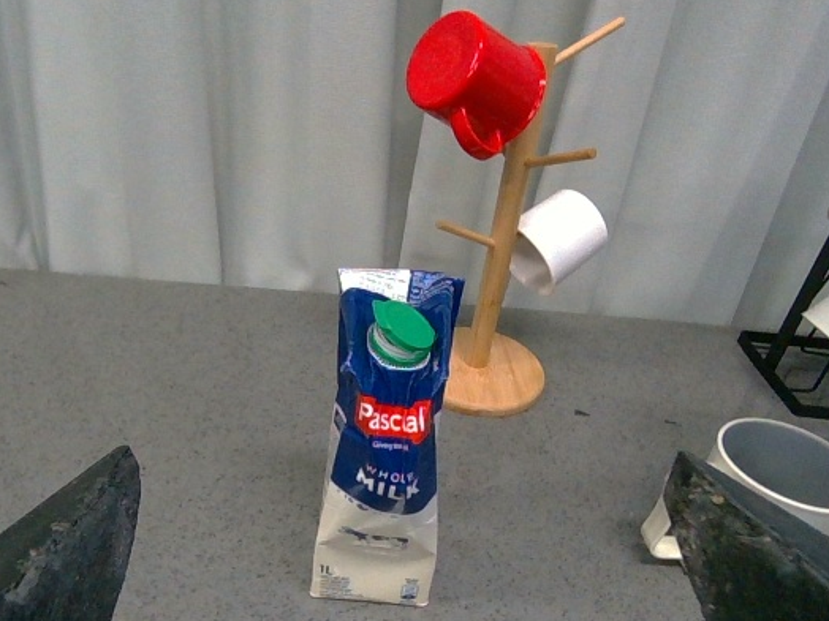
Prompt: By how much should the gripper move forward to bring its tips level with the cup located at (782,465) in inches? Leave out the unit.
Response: 9.7

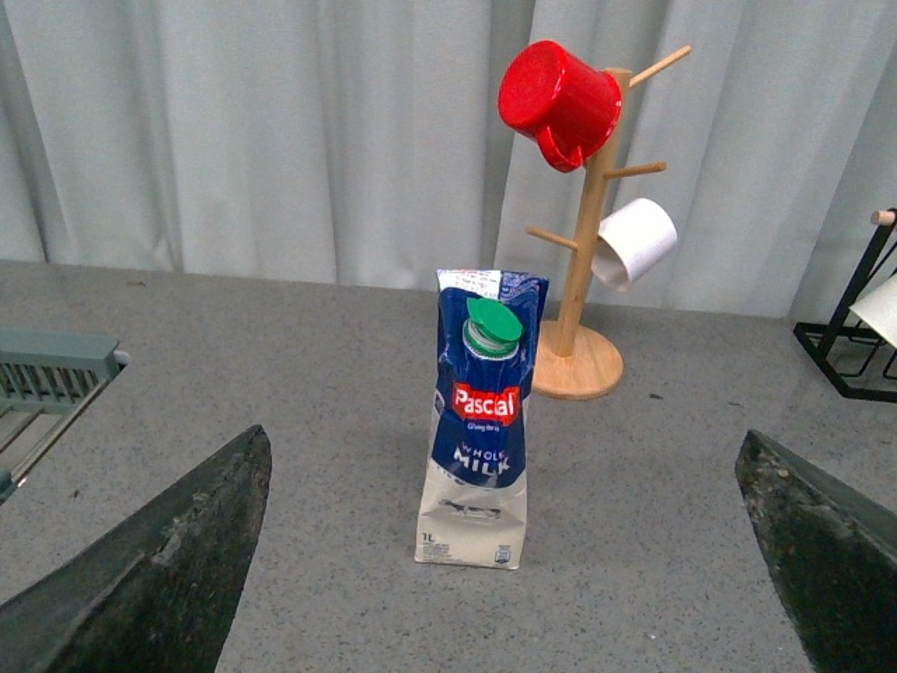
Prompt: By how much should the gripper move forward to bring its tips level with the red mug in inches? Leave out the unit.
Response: 13.8

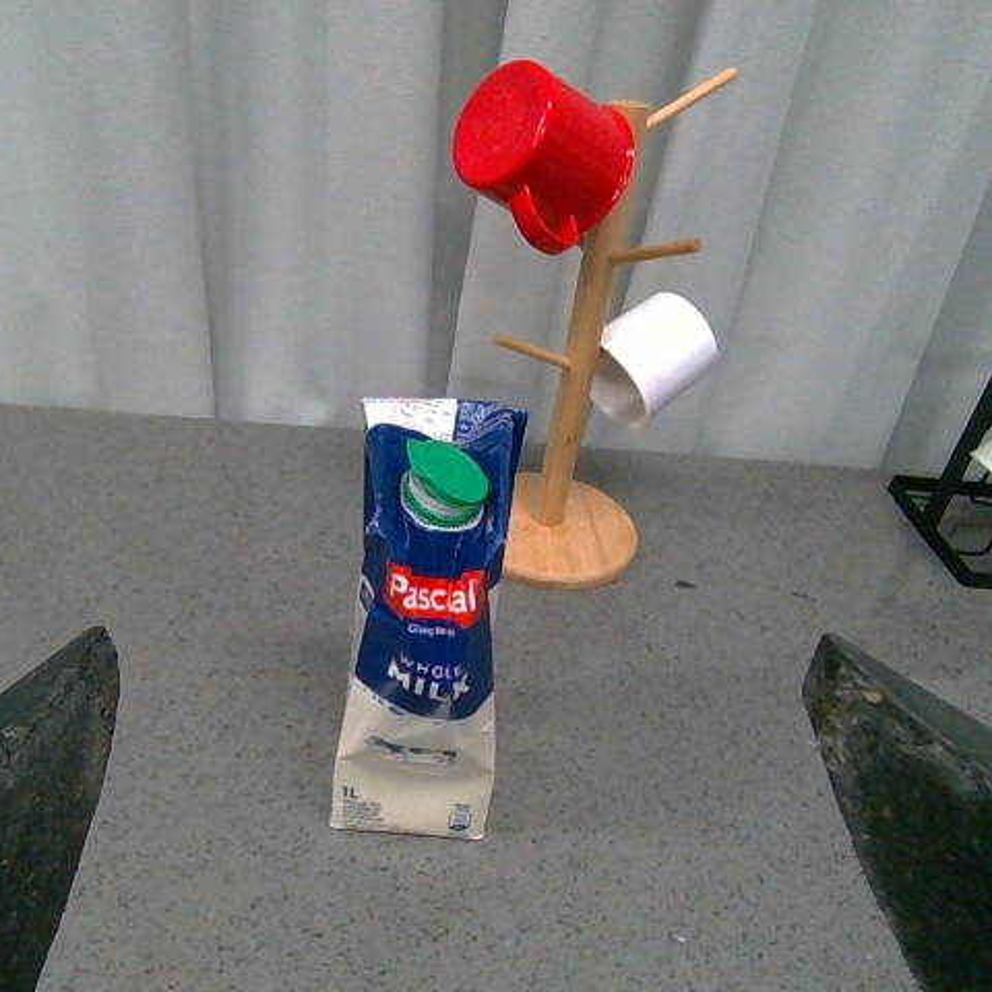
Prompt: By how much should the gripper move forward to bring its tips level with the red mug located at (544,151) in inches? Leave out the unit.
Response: 13.9

